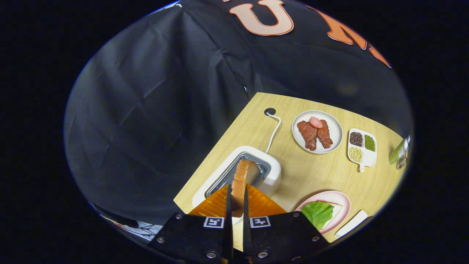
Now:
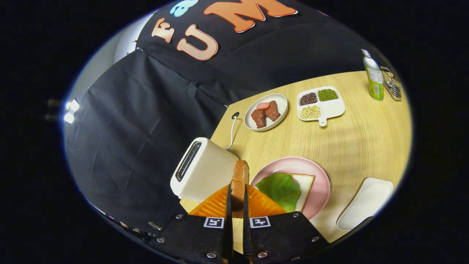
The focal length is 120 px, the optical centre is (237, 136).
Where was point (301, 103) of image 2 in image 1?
[350, 140]
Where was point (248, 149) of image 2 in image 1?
[291, 166]
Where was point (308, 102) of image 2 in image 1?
[356, 142]
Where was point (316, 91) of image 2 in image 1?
[363, 134]
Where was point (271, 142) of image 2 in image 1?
[318, 168]
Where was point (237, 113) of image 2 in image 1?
[272, 110]
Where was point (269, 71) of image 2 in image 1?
[323, 82]
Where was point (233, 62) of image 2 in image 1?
[292, 53]
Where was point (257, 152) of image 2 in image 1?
[302, 174]
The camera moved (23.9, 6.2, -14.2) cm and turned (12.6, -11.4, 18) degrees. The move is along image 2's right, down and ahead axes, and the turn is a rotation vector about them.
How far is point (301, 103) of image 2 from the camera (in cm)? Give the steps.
In image 1: (350, 140)
Lens distortion: too large to triangulate
Estimated depth ≈ 35.5 cm
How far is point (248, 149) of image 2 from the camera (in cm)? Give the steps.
In image 1: (291, 166)
Lens distortion: too large to triangulate
Estimated depth ≈ 42.5 cm
